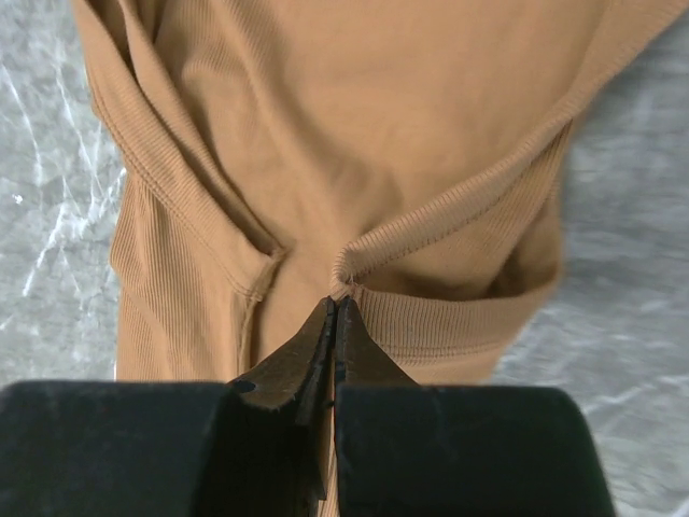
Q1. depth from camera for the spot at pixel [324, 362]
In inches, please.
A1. 3.6 in

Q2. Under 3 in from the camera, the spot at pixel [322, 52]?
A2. no

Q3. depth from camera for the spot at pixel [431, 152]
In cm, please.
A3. 16.7 cm

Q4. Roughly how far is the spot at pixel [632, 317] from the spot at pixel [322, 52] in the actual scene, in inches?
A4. 6.5 in

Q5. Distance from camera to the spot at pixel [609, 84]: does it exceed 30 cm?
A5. no

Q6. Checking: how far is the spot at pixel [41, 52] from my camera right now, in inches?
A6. 8.5 in

